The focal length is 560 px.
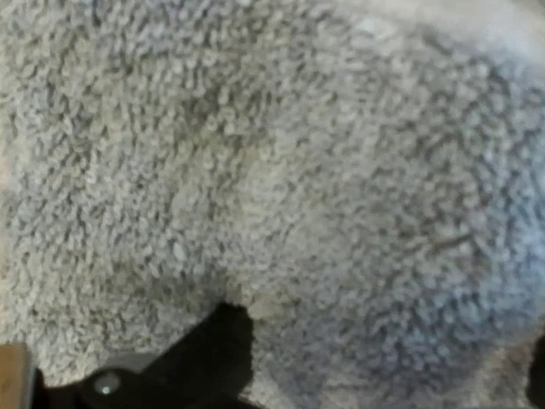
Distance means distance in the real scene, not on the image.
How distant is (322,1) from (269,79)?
20mm

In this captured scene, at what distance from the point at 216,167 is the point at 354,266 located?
0.134 ft

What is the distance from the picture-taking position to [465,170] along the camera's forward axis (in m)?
0.12

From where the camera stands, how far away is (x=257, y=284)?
0.14 m

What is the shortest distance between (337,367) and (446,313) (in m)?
0.03

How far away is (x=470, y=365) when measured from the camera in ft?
0.45

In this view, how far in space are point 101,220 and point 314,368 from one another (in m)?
0.07

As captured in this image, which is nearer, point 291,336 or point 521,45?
point 521,45

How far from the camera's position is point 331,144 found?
126 millimetres

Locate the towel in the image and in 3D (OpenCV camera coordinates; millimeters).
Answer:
(293, 144), at (5, -14, 129)

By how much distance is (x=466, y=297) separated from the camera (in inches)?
4.99

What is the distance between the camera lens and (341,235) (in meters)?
0.13

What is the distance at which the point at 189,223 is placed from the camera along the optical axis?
0.14 m

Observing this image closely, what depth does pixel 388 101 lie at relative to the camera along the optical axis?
12.0 cm

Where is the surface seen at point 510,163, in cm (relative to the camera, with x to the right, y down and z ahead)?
(5.0, -0.9, 11.6)

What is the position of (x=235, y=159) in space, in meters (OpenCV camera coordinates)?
(-0.009, -0.011, 0.134)

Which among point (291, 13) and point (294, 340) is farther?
point (294, 340)
